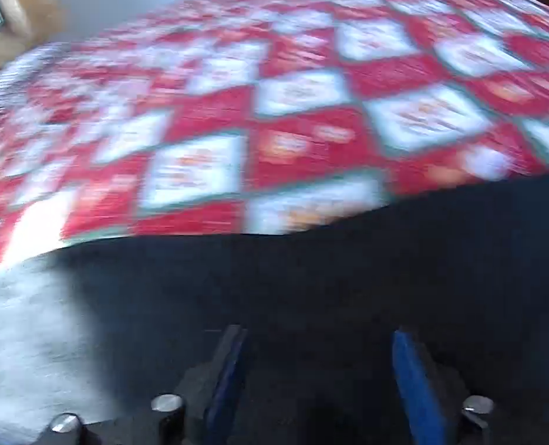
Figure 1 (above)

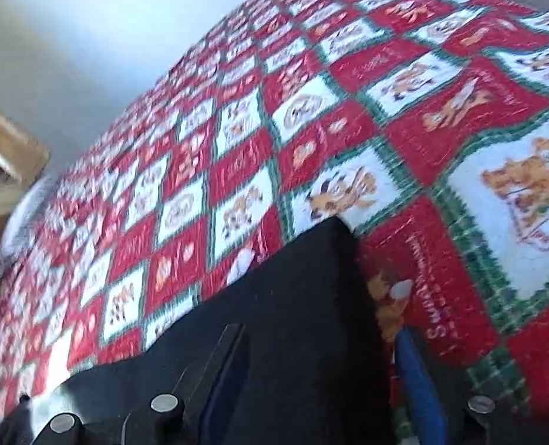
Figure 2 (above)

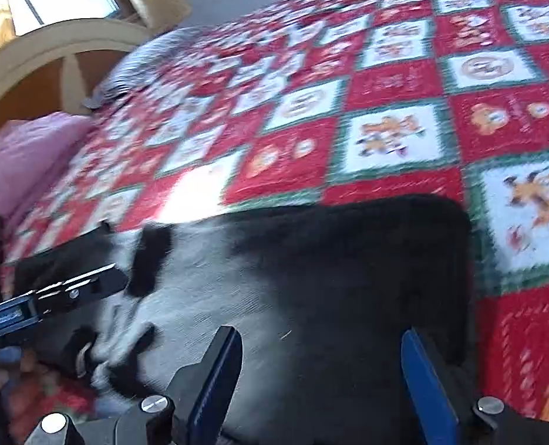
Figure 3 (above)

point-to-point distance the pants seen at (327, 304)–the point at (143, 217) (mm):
279
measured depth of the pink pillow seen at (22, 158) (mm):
821
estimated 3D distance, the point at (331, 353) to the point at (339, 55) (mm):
410
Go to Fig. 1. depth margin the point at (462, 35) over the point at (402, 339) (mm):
275
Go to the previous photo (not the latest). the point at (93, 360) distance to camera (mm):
374
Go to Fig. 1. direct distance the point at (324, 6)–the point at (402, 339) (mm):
647
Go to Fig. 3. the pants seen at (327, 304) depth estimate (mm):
169
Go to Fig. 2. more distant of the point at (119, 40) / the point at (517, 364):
point at (119, 40)
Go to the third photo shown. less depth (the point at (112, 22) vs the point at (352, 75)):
point at (352, 75)
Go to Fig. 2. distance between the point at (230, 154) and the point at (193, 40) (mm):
2120
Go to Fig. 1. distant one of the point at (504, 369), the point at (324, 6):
point at (324, 6)
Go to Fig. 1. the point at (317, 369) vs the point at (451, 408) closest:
point at (451, 408)
